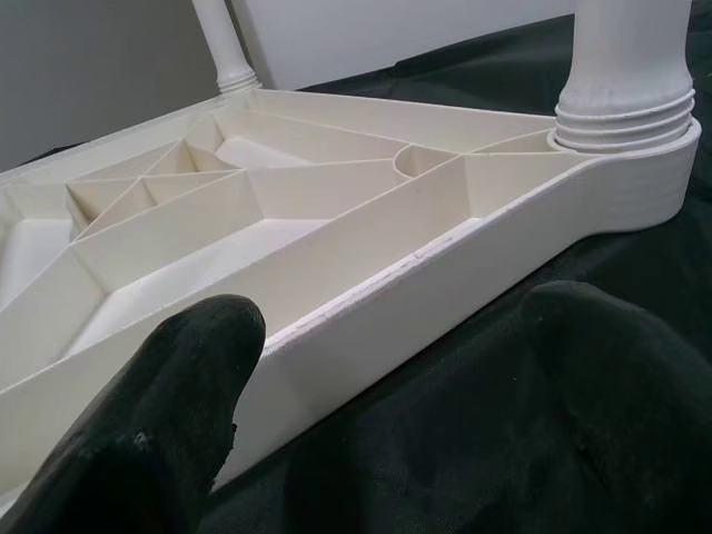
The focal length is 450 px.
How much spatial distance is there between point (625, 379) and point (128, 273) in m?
0.243

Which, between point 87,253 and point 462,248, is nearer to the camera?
point 462,248

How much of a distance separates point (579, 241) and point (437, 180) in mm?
63

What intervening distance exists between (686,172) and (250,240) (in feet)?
0.686

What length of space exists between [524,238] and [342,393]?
0.274 feet

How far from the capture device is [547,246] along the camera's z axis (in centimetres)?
17.1

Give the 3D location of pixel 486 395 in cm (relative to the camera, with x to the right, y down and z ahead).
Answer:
(3.9, 4.0, 13.3)

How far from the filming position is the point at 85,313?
8.83 inches

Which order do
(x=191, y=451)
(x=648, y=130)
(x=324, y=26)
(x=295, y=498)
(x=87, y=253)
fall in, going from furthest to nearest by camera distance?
(x=324, y=26) → (x=87, y=253) → (x=648, y=130) → (x=295, y=498) → (x=191, y=451)

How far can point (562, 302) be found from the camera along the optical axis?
85 mm

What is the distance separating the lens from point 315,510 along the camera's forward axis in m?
0.116

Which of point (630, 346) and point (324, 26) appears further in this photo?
point (324, 26)

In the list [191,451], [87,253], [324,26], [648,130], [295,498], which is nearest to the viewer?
[191,451]

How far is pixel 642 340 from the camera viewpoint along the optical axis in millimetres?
69

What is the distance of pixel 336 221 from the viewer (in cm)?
17.5

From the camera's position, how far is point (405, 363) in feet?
0.494

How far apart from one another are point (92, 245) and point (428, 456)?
20.1 cm

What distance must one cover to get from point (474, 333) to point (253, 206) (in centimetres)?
16.7

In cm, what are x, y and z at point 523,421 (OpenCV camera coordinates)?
(4.6, 4.4, 12.3)

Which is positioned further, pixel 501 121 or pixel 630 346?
pixel 501 121

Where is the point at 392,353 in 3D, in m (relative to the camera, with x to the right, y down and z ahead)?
(0.012, 0.030, 0.145)

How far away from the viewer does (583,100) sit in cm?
17.6

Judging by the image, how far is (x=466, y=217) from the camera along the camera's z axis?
0.692 feet
